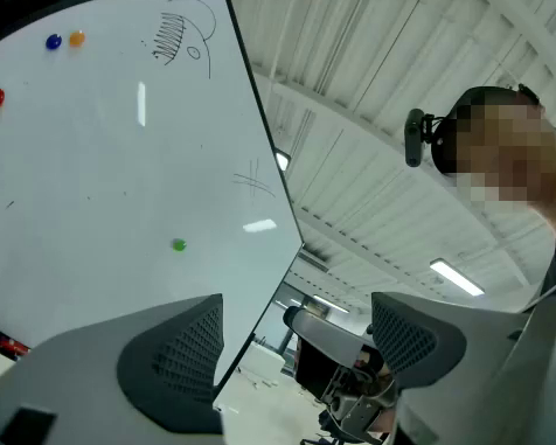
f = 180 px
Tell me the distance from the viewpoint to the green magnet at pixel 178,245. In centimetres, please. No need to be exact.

It's roughly 44cm from the lens.

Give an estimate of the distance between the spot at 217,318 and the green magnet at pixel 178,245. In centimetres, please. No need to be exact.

~42cm

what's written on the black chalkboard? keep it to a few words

it's a whiteboard, with some doodled lines

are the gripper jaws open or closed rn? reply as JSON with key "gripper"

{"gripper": "open"}

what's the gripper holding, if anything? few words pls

nothing, it's empty

